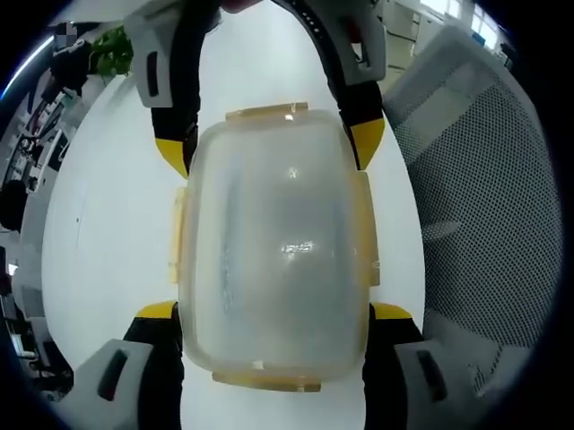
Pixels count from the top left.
Guess how far the spot at (245,133) is from the lens.
a: 32 cm
b: 68 cm
c: 15 cm
=> c: 15 cm
Camera distance of the spot at (422,256)?
a: 64 cm
b: 14 cm
c: 24 cm
d: 39 cm
=> b: 14 cm
Please report the distance between the lens and the spot at (129,239).
a: 6 cm
b: 11 cm
c: 35 cm
d: 20 cm
=> d: 20 cm
Is the spot at (305,97) more distant from the camera than 18 cm?
a: Yes
b: No
=> a: Yes
From the camera, how far is the spot at (299,85)?
a: 12 cm
b: 23 cm
=> b: 23 cm
Distance from camera to the spot at (435,141): does it exceed 8.1 cm?
a: Yes
b: No
=> a: Yes
I need the actual distance from the spot at (422,256) to the spot at (121,261), not the on-screen one.
a: 59 cm
b: 95 cm
c: 152 cm
d: 37 cm
=> d: 37 cm
How distant is the spot at (305,97) from the spot at (435,141)?
a: 49 cm
b: 18 cm
c: 30 cm
=> b: 18 cm
